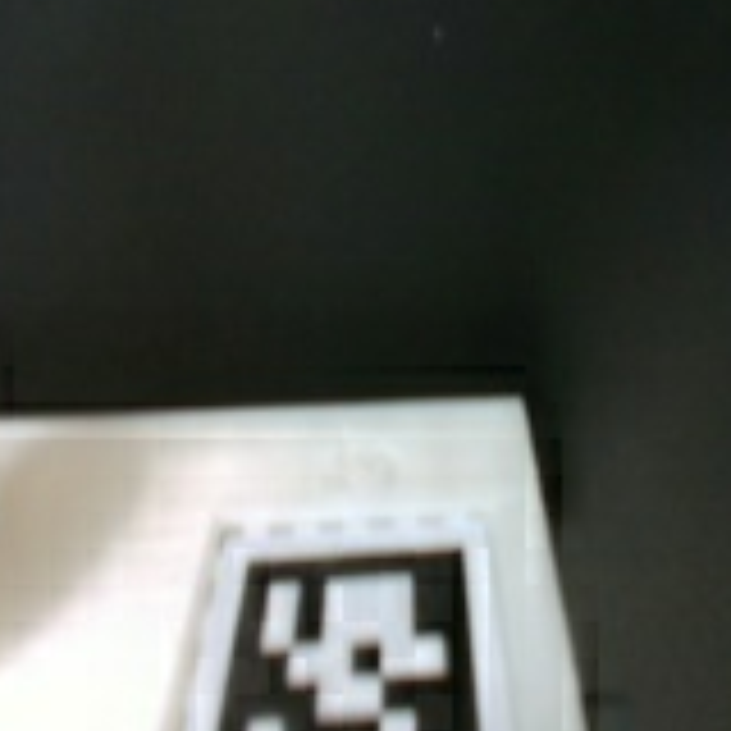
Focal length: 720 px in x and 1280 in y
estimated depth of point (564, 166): 8cm
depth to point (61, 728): 6cm
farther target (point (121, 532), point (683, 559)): point (683, 559)
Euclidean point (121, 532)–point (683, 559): 7cm
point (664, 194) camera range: 8cm
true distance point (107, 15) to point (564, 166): 5cm
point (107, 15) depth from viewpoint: 8cm
